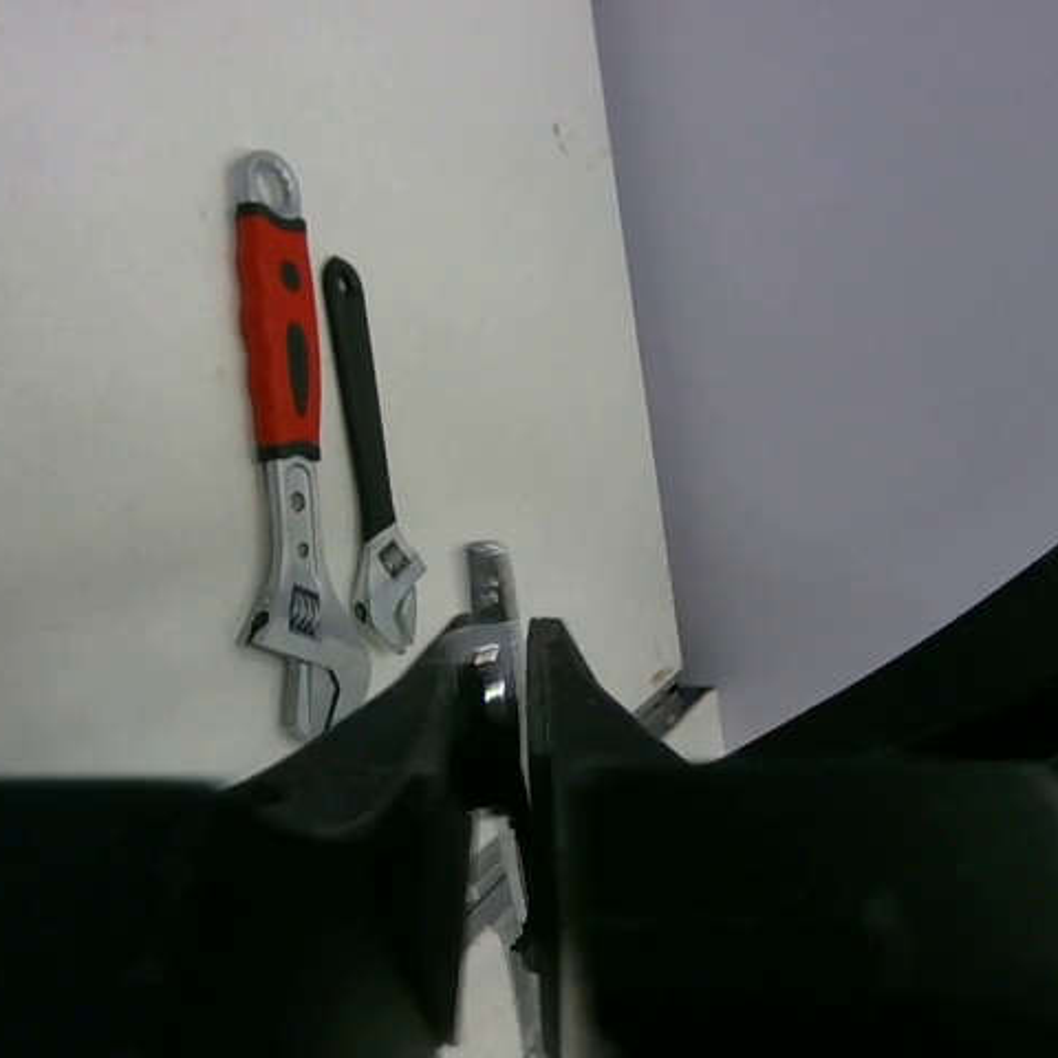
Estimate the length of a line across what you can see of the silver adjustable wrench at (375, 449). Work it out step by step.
Real size: about 18.1 cm
Opposite edges: (359, 278), (394, 651)
Size in the image = sqrt((394 - 359)^2 + (651 - 278)^2) = 375 px
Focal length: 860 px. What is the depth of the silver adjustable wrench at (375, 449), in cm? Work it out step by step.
Depth = focal length * real size / size in the image = 860 * 18.1 / 375 = 41.5 cm
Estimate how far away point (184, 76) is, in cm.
33.9
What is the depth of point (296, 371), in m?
0.362
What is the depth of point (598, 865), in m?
0.035
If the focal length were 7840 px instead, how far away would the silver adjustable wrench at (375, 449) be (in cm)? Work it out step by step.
Depth = focal length * real size / size in the image = 7840 * 18.1 / 375 = 378.4 cm
